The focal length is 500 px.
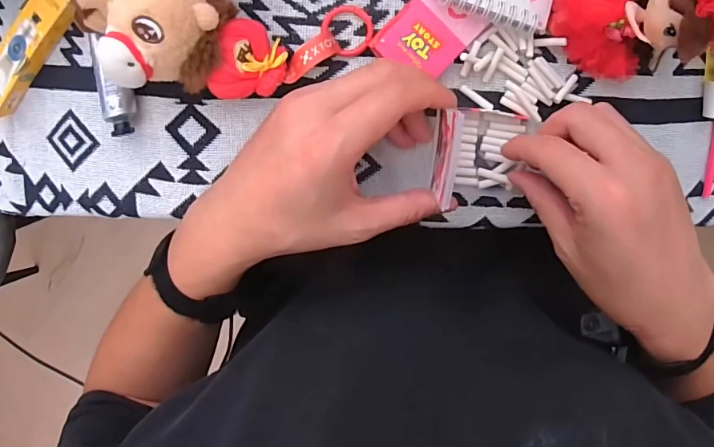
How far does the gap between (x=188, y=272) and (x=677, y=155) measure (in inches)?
14.07

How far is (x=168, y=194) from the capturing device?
0.33 metres

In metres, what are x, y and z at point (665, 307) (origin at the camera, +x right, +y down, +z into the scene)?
(0.167, 0.052, 0.231)

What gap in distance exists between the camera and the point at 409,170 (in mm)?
320

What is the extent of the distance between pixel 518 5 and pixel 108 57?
0.25 meters

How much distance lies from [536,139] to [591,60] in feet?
0.27

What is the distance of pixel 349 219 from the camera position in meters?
0.27

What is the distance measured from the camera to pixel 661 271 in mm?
220

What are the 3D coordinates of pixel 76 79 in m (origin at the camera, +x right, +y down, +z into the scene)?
(-0.208, -0.099, 0.311)

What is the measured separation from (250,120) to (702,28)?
0.30 m

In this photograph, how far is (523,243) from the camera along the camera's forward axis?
33.6 centimetres

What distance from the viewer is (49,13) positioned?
272 millimetres

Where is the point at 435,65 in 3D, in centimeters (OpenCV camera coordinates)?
(4.9, -9.7, 29.4)

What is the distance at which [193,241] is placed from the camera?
29.8 centimetres

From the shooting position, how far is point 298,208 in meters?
0.26

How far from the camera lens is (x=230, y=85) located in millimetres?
277
